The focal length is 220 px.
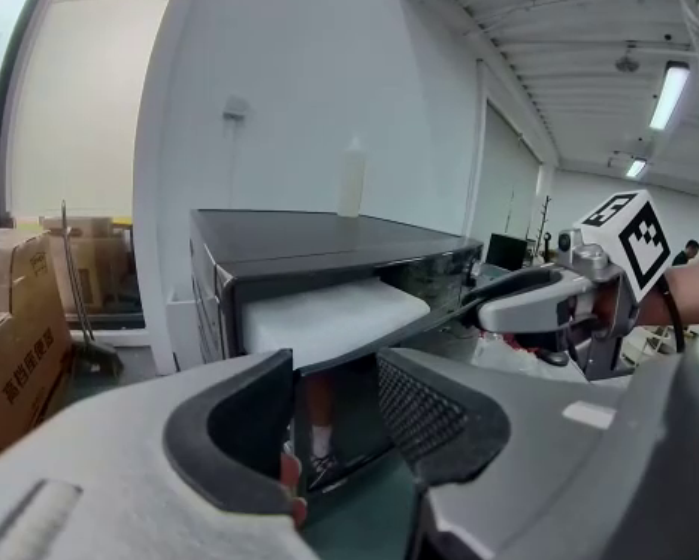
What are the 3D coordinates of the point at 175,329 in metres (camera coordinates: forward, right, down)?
(0.701, -0.633, 0.202)

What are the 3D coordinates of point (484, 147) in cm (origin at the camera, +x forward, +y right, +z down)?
(202.0, 152.3, -140.7)

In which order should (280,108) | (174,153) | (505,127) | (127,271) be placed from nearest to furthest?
(174,153) → (280,108) → (127,271) → (505,127)

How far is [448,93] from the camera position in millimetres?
1288

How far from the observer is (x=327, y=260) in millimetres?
231

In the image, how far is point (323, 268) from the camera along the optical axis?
0.211 metres

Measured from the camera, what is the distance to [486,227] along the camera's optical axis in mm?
2585

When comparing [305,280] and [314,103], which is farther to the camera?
[314,103]

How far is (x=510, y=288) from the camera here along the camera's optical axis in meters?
0.217

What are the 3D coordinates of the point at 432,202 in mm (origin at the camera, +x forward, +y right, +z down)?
(1563, 625, -565)

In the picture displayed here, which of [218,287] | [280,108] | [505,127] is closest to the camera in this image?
[218,287]

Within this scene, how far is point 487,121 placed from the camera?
6.350 feet

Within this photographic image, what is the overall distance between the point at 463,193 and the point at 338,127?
1.380 meters

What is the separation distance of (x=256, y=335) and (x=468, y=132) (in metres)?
2.213

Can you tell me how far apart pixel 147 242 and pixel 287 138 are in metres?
0.723

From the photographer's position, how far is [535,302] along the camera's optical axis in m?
0.143

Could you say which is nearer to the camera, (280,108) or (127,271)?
(280,108)

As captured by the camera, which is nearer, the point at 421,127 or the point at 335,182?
the point at 335,182

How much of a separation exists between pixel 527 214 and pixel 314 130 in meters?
4.814

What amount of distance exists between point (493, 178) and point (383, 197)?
205.0 centimetres

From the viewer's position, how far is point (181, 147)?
0.618 metres

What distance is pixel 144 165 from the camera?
55.5cm

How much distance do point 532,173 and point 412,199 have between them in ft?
13.067
